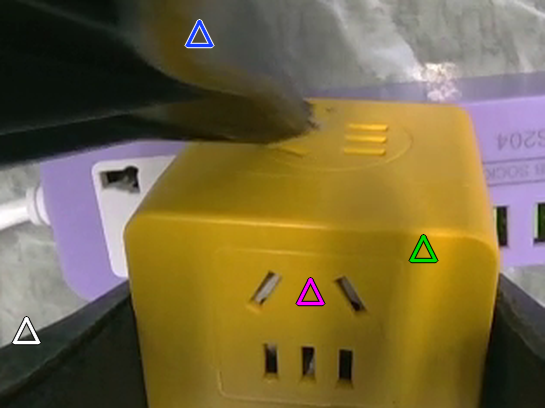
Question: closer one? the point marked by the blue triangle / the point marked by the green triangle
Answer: The point marked by the blue triangle

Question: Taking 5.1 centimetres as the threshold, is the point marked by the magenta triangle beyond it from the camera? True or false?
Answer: True

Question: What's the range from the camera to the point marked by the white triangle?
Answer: Around 23.9 centimetres

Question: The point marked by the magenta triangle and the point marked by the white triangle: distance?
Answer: Around 16.1 centimetres

